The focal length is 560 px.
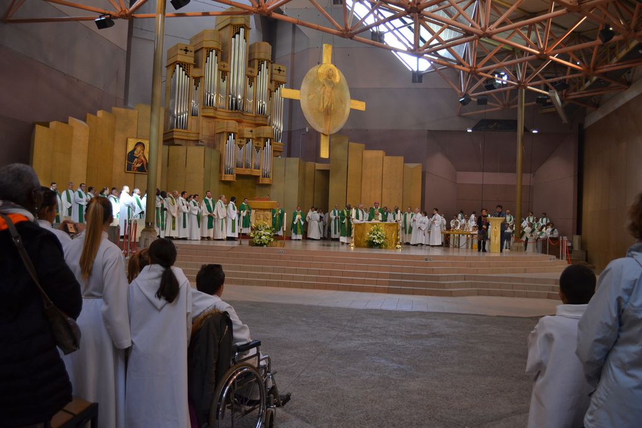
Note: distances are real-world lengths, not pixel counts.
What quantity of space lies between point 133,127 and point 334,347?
47.4 feet

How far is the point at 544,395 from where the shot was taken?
264 cm

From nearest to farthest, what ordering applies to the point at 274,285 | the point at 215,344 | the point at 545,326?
the point at 545,326 → the point at 215,344 → the point at 274,285

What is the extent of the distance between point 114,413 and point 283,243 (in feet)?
41.8

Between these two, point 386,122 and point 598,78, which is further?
point 386,122

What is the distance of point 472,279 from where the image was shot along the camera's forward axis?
12242 millimetres

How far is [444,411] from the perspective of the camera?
418 centimetres

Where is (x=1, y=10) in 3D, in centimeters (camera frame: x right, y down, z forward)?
(-849, -541, 1482)

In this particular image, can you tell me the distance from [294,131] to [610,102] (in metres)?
12.3

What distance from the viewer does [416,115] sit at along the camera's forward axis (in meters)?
23.8

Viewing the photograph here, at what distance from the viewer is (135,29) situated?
69.9 feet

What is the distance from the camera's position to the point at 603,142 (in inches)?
808

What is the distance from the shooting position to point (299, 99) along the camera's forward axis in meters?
17.5

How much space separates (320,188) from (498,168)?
311 inches

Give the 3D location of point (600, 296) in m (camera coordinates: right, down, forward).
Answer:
(1.01, 0.30, 2.02)

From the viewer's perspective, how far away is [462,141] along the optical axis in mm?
23891

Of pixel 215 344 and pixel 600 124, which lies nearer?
pixel 215 344

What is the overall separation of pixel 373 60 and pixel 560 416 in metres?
22.7

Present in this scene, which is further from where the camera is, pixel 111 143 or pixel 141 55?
pixel 141 55

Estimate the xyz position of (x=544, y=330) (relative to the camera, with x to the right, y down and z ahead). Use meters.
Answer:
(1.08, 0.56, 2.69)

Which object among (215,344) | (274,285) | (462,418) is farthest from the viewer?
(274,285)

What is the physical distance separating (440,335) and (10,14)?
14253 millimetres

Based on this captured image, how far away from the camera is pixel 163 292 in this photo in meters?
2.99
